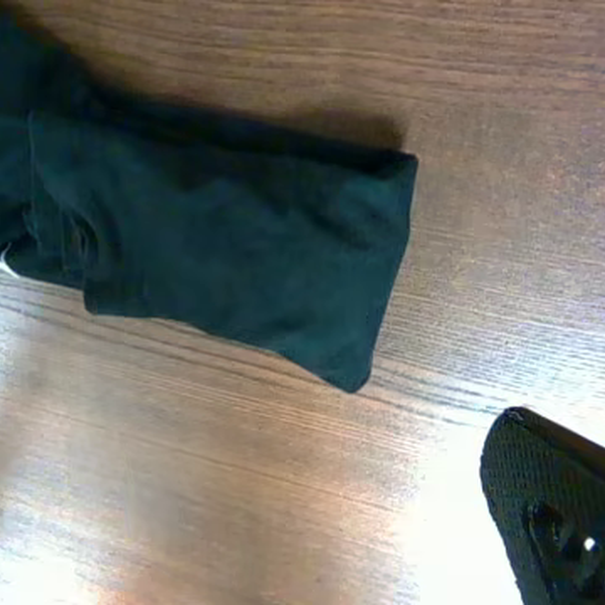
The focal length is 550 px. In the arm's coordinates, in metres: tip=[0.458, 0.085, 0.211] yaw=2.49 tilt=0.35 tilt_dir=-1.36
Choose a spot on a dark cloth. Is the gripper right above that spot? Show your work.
Dark cloth: pixel (219, 220)
Going straight down, the gripper lands at: (332, 297)
Gap right in the image ~ -0.056 m
Gap up in the image ~ 0.038 m
Image right, in the arm's axes = (cos(yaw), sin(yaw)) = (cos(2.49), sin(2.49)) = (-0.795, 0.606)
Image up, in the arm's axes = (-sin(yaw), cos(yaw)) = (-0.606, -0.795)
Move = gap right * image right + gap up * image up = -0.056 * (-0.795, 0.606) + 0.038 * (-0.606, -0.795) = (0.021, -0.064) m
New position = tip + move = (0.458, 0.085) + (0.021, -0.064) = (0.479, 0.021) m
Distance to move = sqrt(0.021**2 + (-0.064)**2) = 0.067 m
Lined up (within 0.02 m)? 0.067 >= 0.02, so no
